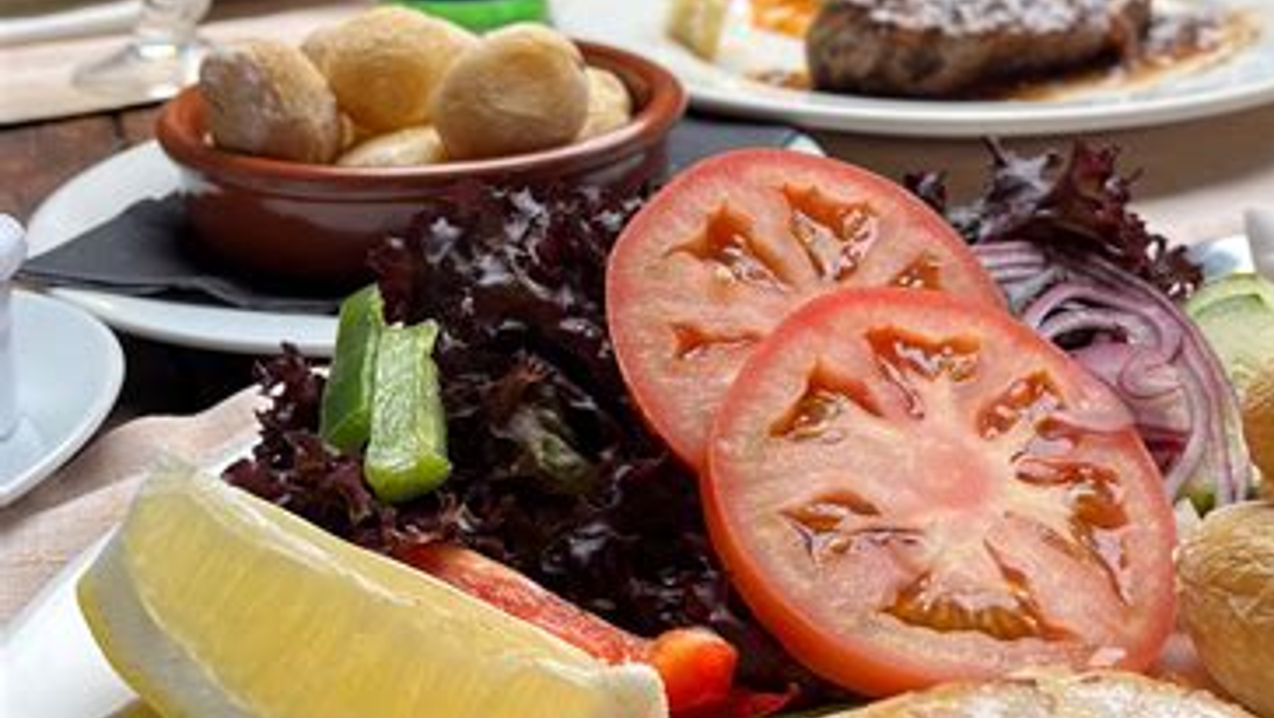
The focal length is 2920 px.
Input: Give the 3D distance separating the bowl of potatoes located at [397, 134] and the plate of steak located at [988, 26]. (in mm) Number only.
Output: 252
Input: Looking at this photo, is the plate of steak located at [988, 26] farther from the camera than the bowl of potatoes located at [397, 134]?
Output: yep
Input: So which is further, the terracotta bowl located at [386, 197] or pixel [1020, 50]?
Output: pixel [1020, 50]
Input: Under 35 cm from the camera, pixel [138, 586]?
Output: nope
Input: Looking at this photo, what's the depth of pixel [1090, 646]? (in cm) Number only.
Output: 64.3
